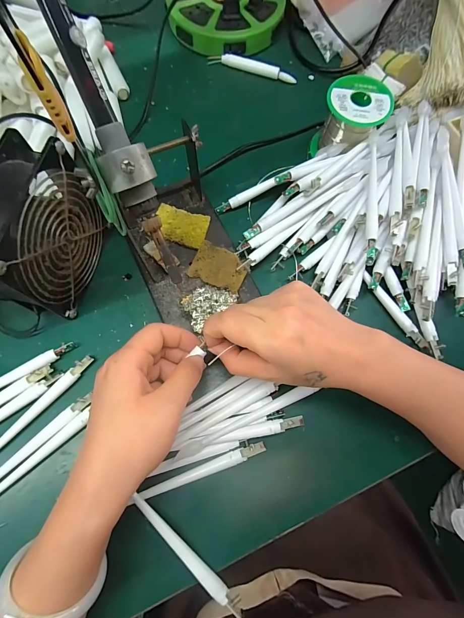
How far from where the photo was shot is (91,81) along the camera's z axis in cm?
16.8

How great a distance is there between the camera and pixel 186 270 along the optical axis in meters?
0.316

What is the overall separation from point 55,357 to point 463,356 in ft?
1.354

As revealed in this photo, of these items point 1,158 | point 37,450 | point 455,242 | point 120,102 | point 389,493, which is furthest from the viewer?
point 389,493

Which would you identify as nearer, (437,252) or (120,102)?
(437,252)

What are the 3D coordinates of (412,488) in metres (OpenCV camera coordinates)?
(0.292, 0.291, 0.501)

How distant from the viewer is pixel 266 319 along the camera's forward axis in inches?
8.12

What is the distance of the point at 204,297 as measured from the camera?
307 millimetres

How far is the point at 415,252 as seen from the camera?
30.5 centimetres

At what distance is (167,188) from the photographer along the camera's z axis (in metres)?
0.345

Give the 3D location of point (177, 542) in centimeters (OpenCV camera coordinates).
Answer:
(-4.3, 18.5, 24.5)

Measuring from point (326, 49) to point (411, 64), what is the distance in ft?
0.381

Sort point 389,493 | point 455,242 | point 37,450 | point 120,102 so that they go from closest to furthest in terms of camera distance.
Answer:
point 37,450 < point 455,242 < point 120,102 < point 389,493

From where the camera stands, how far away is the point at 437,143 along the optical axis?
0.322 meters

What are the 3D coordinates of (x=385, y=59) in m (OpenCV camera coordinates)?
(0.187, -0.305, 0.377)

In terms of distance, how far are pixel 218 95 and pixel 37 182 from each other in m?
0.284

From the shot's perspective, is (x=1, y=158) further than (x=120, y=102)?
No

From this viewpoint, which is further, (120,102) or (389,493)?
(389,493)

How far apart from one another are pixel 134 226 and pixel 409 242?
28.5 centimetres

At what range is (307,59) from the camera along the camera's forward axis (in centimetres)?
42.1

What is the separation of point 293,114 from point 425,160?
0.170 m

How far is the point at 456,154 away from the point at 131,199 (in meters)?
0.348

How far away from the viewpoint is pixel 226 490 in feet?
0.894
